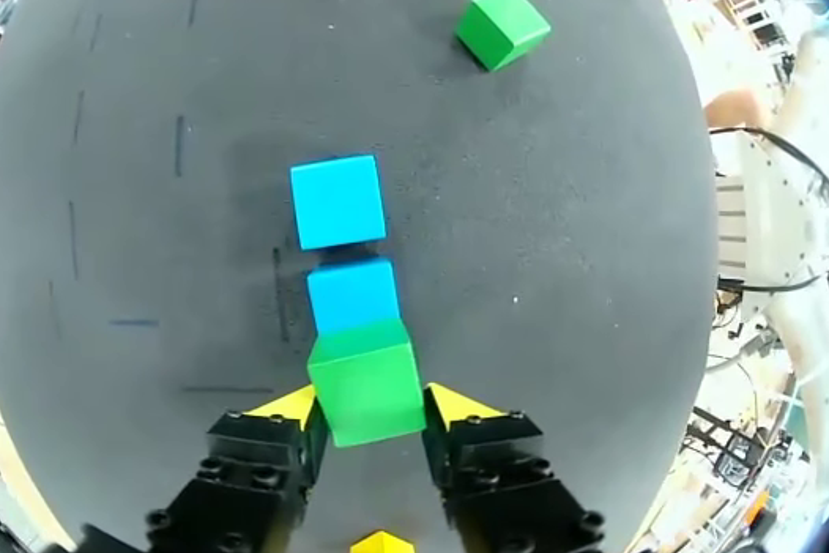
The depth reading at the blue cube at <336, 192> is 4.5 in.
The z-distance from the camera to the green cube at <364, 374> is 3.6 in.
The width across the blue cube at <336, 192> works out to 1.2 in.
